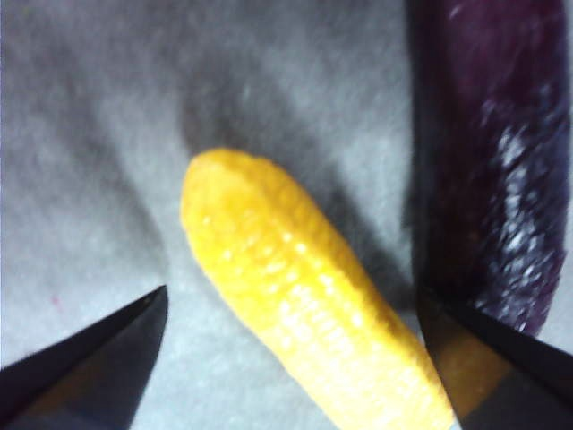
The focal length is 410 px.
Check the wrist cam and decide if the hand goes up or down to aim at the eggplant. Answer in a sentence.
In the camera picture, the vertical way to aim at the eggplant is up.
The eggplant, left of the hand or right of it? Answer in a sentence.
Relative to the gripper, the eggplant is on the right.
